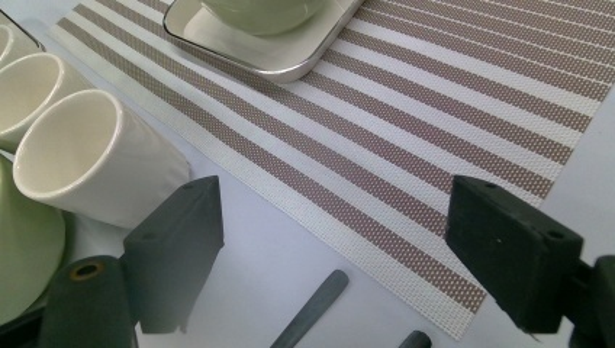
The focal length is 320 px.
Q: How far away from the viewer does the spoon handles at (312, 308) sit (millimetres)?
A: About 160 millimetres from the camera.
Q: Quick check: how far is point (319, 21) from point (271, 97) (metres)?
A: Just about 0.075 metres.
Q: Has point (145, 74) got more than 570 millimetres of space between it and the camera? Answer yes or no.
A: no
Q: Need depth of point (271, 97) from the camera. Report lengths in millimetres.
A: About 224 millimetres.
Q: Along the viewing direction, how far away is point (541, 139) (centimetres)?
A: Approximately 17.0 centimetres.
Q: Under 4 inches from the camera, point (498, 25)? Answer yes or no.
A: no
